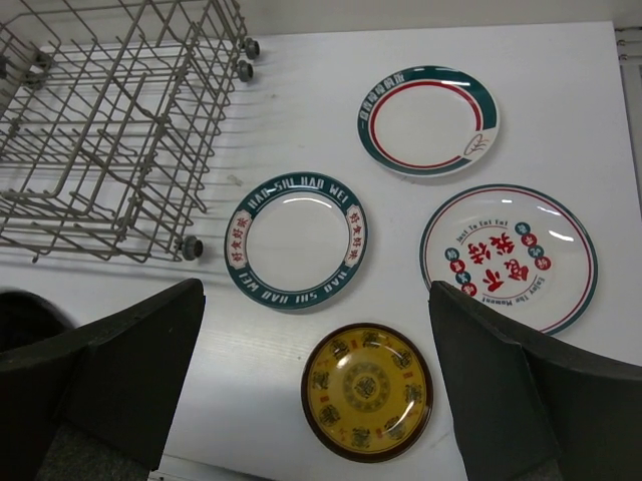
Prompt: checking depth order, point [294, 100] or the red-patterned plate seen at [509, 256] nearer the camera?
Response: The nearer to the camera, of point [294, 100] and the red-patterned plate seen at [509, 256], is the red-patterned plate seen at [509, 256].

Prompt: Depth reading at point [544, 177]?
Response: The camera is separated from point [544, 177] by 518 mm.

Prompt: I'd like the distance from the camera to point [548, 166].
Response: The range from the camera to point [548, 166] is 524 mm.

Prompt: Quick check: how far is the red-patterned plate seen at [509, 256] from point [407, 226]?
Response: The 3D distance between the red-patterned plate seen at [509, 256] and point [407, 226] comes to 130 mm.

